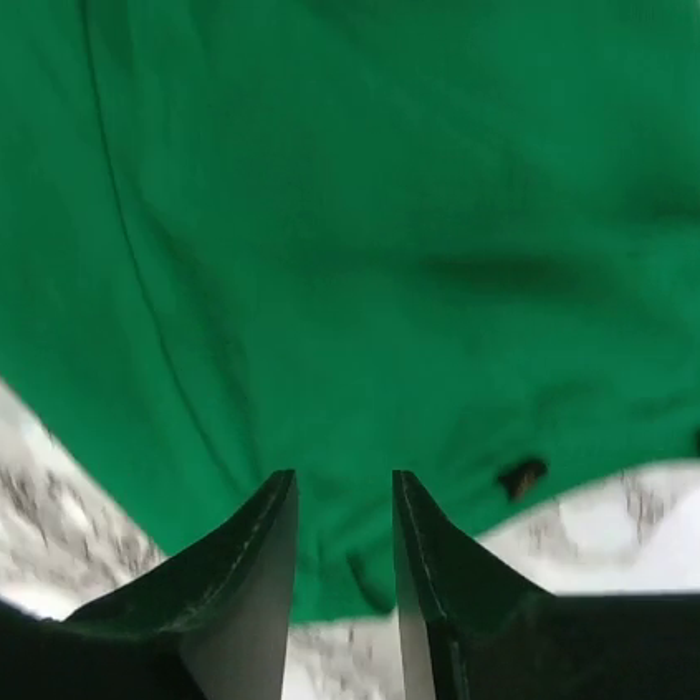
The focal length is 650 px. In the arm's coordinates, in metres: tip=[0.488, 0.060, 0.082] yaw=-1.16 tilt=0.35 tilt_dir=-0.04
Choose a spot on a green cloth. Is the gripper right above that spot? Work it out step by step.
Green cloth: at (341, 240)
Going straight down, the gripper lands at: (319, 369)
Error right in the picture ≈ 0.007 m
Error up in the picture ≈ 0.039 m
Picture right, in the arm's axes = (cos(yaw), sin(yaw)) = (cos(-1.16), sin(-1.16)) = (0.399, -0.917)
Picture up, in the arm's axes = (-sin(yaw), cos(yaw)) = (0.917, 0.399)
Move = error right · picture right + error up · picture up = 0.007 · (0.399, -0.917) + 0.039 · (0.917, 0.399) = (0.039, 0.009) m
New position = tip + move = (0.488, 0.060) + (0.039, 0.009) = (0.527, 0.069) m
Length of the move = √(0.039² + 0.009²) = 0.040 m
Lined up (within 0.02 m)? 0.040 ≥ 0.02, so no
